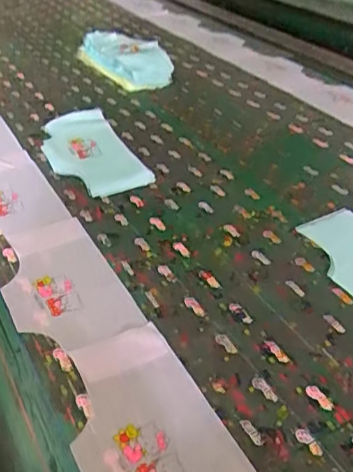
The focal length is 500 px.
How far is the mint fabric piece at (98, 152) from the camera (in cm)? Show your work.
Endpoints: (57, 117), (120, 193)
Real size ≈ 20.5 cm
Size in the image = √((120 - 57)² + (193 - 117)²) = 99 px
Distance from the camera = focal length × real size / size in the image = 500 × 20.5 / 99 = 103.5 cm
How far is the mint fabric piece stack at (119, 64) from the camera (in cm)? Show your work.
Endpoints: (77, 52), (173, 73)
Real size ≈ 28.1 cm
Size in the image = √((173 - 77)² + (73 - 52)²) = 98 px
Distance from the camera = focal length × real size / size in the image = 500 × 28.1 / 98 = 143.4 cm
